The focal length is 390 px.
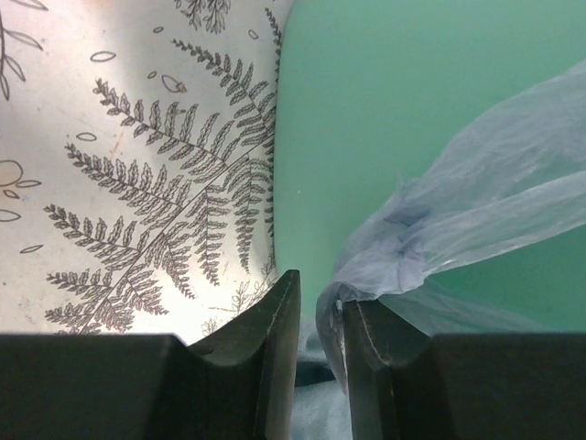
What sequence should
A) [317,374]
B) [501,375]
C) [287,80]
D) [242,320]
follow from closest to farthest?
[501,375]
[242,320]
[287,80]
[317,374]

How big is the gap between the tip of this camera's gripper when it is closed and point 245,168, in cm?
5.6

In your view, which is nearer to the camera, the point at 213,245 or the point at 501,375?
the point at 501,375

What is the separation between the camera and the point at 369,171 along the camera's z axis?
13.6 cm

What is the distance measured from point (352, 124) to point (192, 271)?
8.6cm

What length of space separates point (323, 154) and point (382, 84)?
3.5 centimetres

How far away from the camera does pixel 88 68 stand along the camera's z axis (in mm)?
113

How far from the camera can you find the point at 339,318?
0.385 ft

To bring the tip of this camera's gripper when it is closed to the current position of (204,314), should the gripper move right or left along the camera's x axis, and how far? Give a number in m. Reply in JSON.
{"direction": "left", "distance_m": 0.050}

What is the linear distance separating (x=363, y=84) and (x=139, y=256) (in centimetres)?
9.8

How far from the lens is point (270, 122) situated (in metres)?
0.172

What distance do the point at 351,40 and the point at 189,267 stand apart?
0.345ft

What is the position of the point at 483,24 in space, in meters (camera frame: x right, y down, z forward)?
(0.054, -0.055, 0.106)

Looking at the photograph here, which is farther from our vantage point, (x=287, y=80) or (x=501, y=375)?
(x=287, y=80)

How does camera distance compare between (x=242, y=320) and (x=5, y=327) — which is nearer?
(x=242, y=320)

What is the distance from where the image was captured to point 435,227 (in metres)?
0.102

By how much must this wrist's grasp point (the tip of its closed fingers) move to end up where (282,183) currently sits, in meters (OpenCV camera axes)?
(-0.016, -0.037, 0.030)

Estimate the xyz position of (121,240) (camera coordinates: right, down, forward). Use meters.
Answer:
(-0.057, 0.007, 0.136)

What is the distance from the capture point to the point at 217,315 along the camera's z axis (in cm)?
18.2

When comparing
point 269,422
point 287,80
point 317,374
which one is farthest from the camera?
point 317,374

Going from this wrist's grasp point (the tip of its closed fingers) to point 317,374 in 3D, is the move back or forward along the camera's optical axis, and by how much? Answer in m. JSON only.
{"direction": "forward", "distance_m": 0.071}

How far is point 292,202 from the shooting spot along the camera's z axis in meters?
0.175

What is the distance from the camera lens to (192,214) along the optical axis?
15.5cm

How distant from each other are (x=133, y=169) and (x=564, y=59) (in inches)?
5.02

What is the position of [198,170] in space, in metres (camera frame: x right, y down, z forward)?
(-0.035, -0.018, 0.151)

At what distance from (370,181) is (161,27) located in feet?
0.269

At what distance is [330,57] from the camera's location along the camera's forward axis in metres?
0.144
